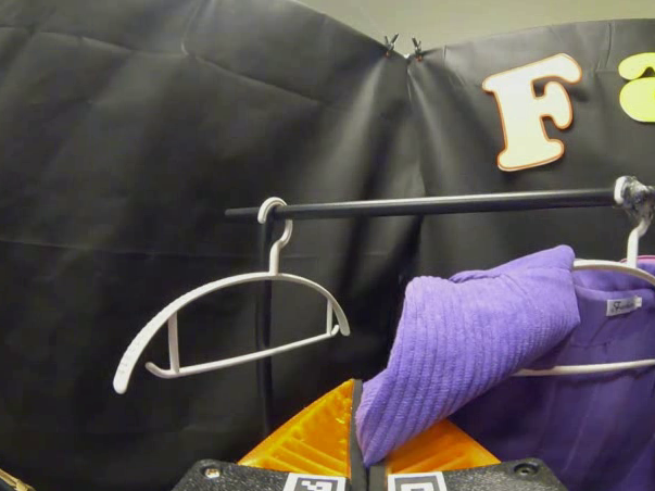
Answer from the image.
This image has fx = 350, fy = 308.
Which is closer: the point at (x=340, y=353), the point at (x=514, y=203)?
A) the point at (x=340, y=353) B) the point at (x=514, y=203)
B
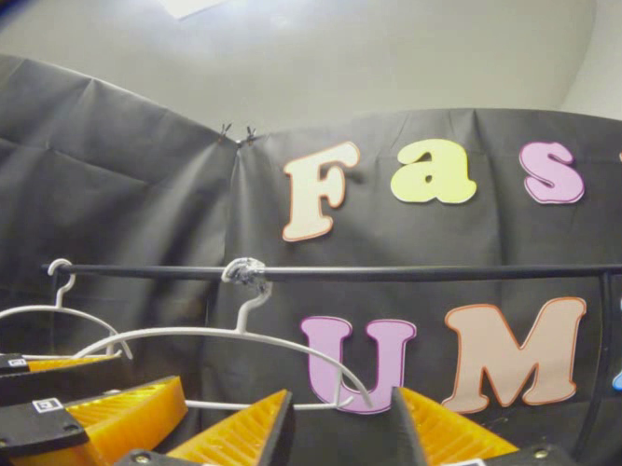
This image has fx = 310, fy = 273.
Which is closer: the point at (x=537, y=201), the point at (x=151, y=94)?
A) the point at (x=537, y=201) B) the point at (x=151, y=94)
A
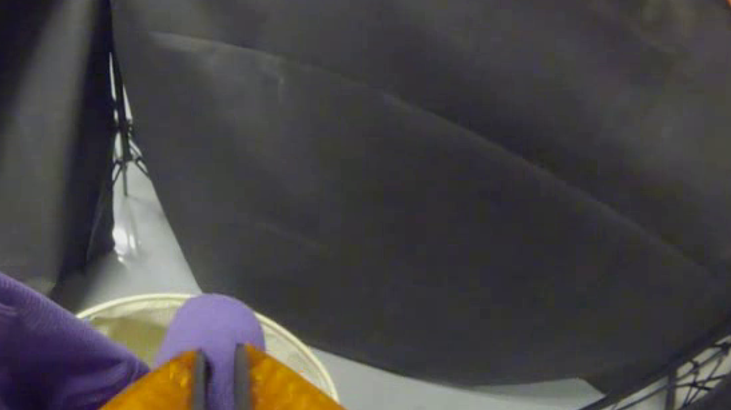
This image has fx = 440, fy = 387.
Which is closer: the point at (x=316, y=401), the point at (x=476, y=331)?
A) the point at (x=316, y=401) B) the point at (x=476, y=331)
A
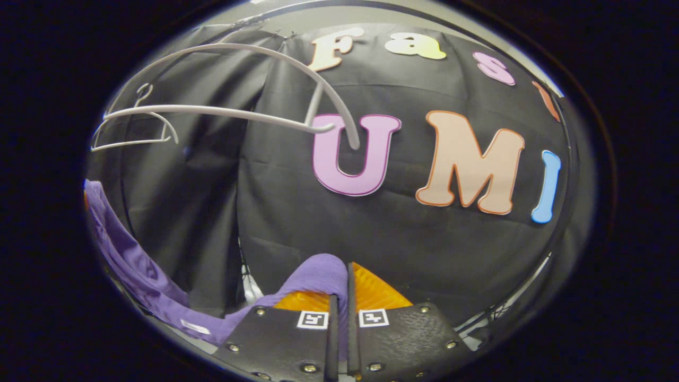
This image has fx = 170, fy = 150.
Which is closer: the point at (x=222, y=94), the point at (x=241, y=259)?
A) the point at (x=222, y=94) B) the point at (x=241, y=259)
A
